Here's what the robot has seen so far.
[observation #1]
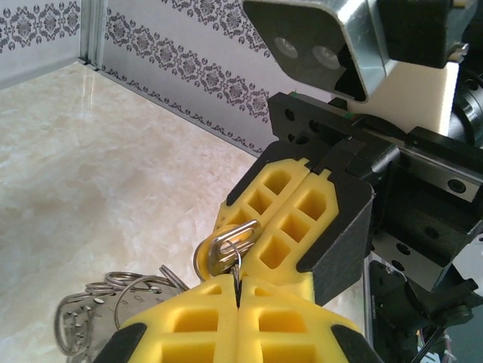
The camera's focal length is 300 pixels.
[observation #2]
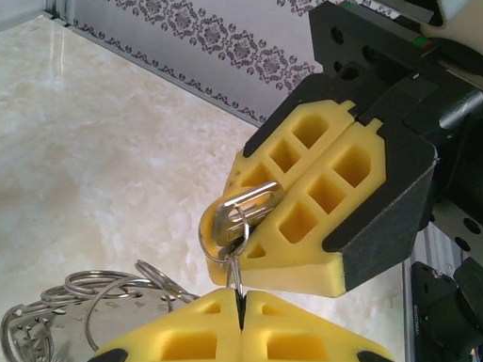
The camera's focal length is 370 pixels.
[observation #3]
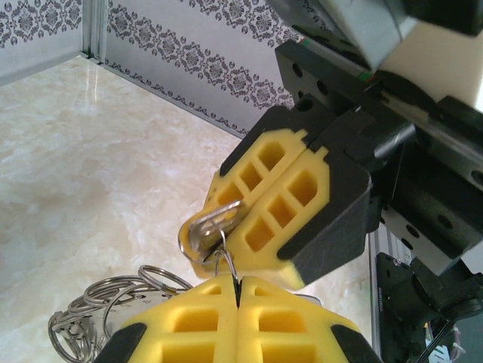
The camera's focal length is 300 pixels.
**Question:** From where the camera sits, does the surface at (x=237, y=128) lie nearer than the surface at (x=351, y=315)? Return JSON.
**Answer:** {"result": false}

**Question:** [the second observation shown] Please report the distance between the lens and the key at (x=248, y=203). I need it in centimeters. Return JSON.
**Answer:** {"result_cm": 11.0}

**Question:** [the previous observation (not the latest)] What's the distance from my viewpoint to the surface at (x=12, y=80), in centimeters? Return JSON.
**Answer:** {"result_cm": 50.4}

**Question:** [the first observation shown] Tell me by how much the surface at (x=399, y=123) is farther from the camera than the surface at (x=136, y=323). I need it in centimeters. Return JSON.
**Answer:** {"result_cm": 5.9}

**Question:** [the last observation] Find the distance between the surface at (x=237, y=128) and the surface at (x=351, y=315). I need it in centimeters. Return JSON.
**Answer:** {"result_cm": 47.4}

